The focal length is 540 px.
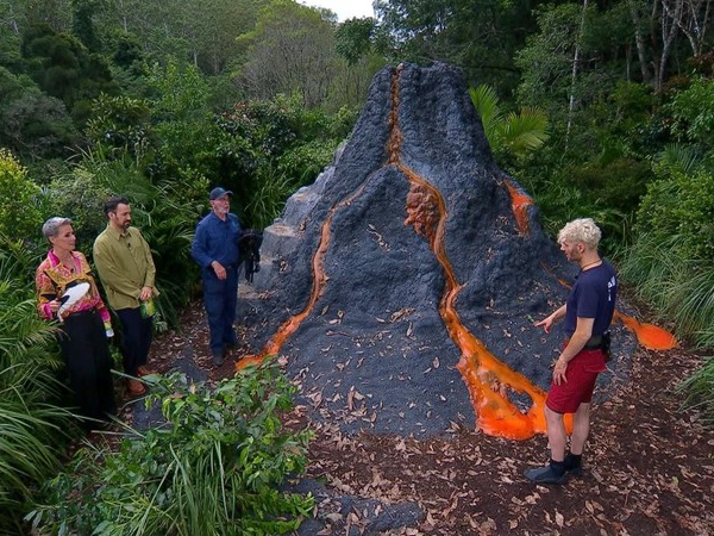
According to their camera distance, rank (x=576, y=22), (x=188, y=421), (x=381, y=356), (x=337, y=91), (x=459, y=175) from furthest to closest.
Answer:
(x=337, y=91) → (x=576, y=22) → (x=459, y=175) → (x=381, y=356) → (x=188, y=421)

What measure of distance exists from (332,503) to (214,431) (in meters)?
0.84

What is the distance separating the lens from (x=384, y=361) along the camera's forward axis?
4.25 metres

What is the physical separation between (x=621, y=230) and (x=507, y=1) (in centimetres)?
726

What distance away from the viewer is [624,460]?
3574mm

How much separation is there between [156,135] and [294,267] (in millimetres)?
3977

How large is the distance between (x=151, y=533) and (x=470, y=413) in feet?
7.33

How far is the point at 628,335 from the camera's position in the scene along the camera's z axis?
497 centimetres

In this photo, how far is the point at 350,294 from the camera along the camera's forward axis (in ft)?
15.6

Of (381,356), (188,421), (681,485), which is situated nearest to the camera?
(188,421)

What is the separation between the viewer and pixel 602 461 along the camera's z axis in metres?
3.54

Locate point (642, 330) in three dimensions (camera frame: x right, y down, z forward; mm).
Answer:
(2692, 591, 5166)

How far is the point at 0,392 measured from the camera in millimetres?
3351

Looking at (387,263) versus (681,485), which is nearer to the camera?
(681,485)

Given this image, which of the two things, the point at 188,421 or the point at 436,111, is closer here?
the point at 188,421

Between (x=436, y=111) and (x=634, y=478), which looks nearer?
(x=634, y=478)

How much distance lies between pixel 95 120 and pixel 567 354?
273 inches

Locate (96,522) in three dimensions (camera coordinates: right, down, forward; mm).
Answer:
(-1362, 1331, 2812)

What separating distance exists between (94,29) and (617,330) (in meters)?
30.6

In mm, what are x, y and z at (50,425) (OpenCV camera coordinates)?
(-1968, 1013, 3442)

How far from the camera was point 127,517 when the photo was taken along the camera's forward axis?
2673 mm

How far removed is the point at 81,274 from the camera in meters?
3.68

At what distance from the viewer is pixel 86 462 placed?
3.41 meters
